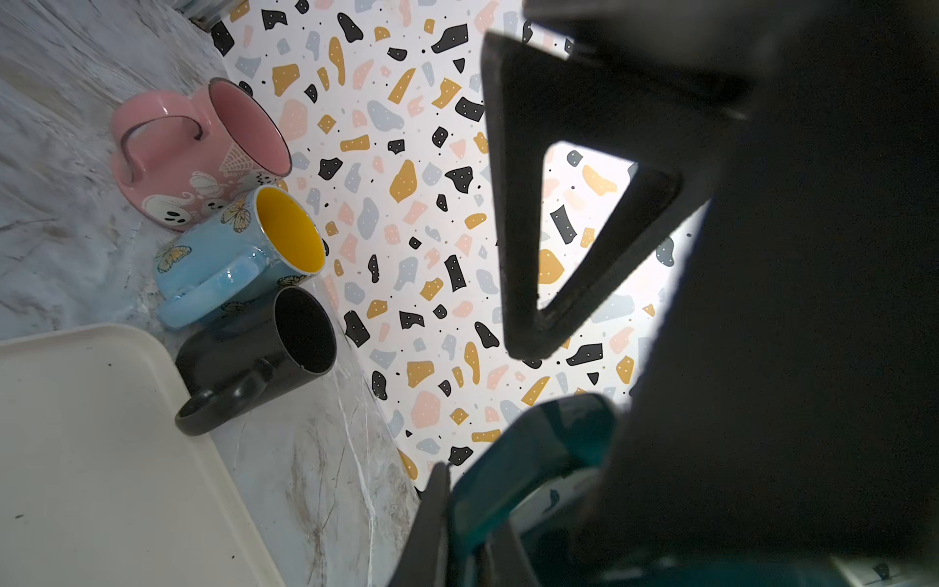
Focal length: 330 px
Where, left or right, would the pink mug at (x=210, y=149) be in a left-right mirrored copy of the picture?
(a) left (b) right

(b) right

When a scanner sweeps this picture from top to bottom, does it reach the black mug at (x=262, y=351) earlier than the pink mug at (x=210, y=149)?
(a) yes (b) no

(b) no

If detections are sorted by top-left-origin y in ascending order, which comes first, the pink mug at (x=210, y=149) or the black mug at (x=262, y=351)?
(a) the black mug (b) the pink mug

(b) the pink mug

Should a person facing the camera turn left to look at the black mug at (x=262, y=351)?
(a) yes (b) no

(b) no

